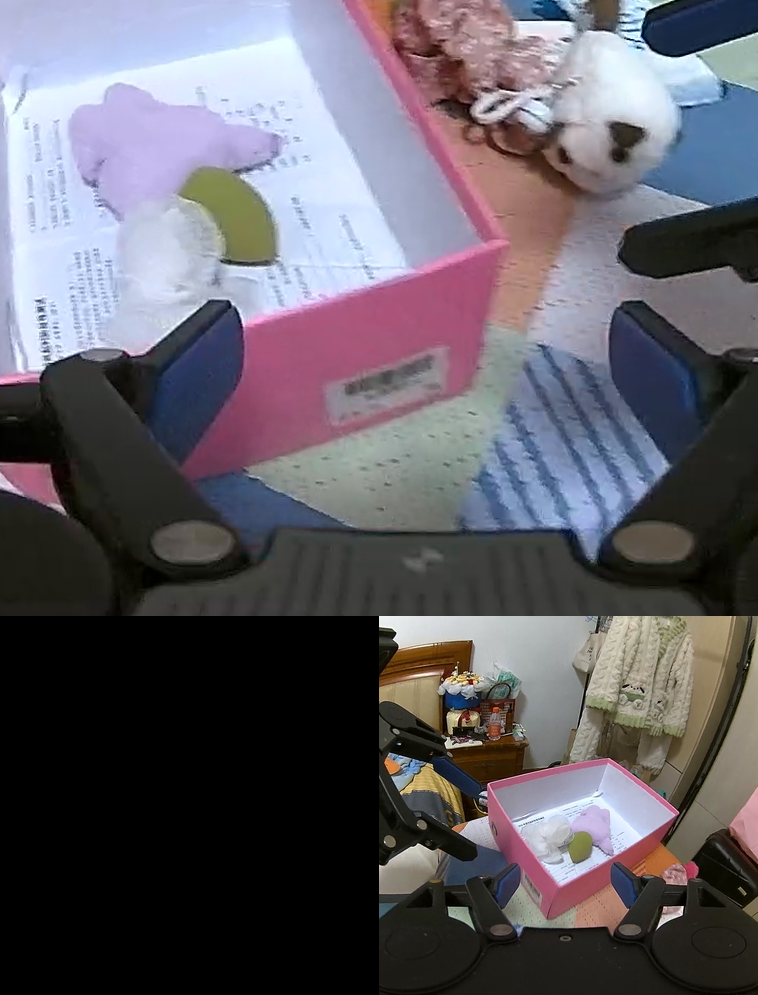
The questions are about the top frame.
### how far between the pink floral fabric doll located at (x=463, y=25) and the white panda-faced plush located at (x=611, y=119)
Roughly 10.0 cm.

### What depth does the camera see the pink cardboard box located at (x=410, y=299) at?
Roughly 26.9 cm.

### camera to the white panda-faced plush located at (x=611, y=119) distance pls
Roughly 37.1 cm.

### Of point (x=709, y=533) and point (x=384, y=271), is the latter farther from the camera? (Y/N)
Y.

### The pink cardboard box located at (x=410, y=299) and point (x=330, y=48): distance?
Roughly 19.9 cm.

